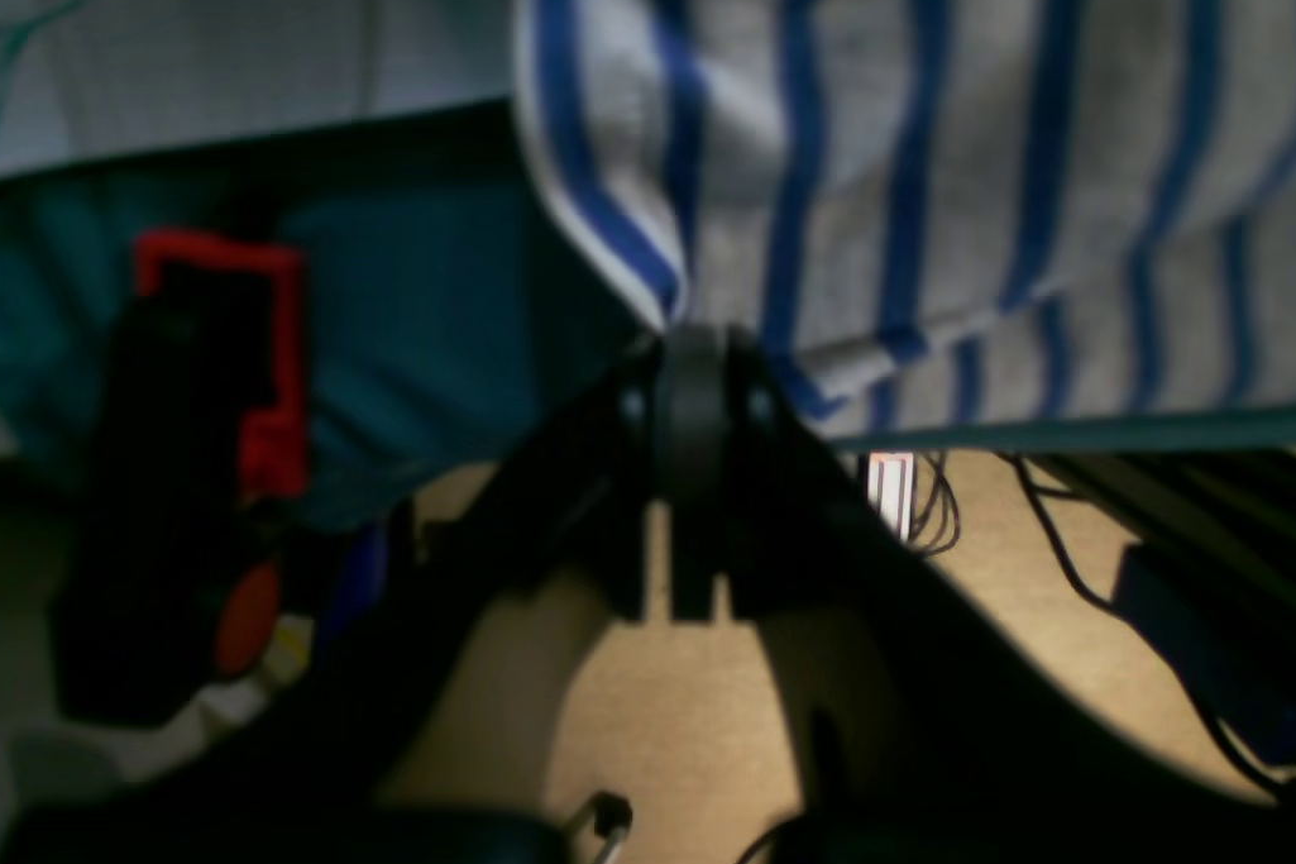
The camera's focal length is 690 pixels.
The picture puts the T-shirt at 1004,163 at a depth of 13cm.
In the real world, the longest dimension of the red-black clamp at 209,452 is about 9cm.
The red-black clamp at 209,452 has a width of 4cm.
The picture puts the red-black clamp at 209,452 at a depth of 13cm.
